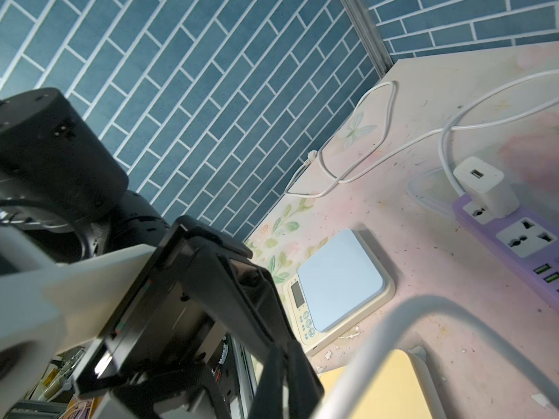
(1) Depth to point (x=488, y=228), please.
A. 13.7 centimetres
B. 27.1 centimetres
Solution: B. 27.1 centimetres
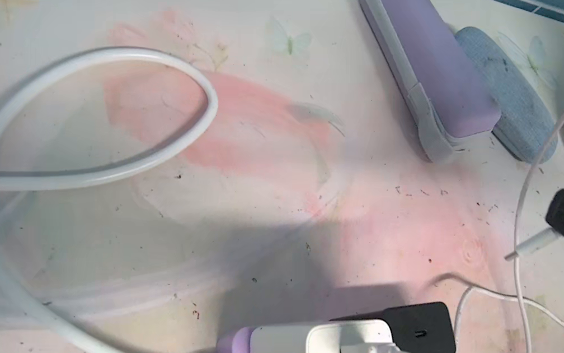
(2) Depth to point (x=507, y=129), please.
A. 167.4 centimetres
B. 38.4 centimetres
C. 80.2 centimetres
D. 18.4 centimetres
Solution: B. 38.4 centimetres
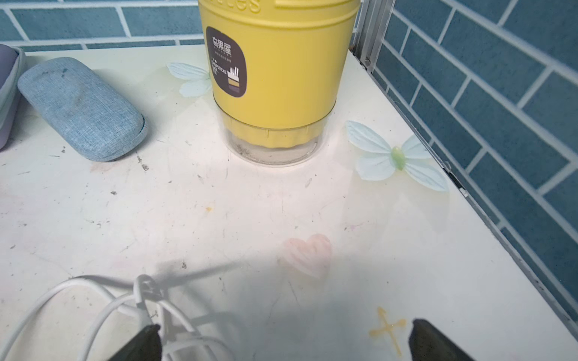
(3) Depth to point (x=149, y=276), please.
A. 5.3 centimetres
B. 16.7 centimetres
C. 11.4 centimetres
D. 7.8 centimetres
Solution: B. 16.7 centimetres
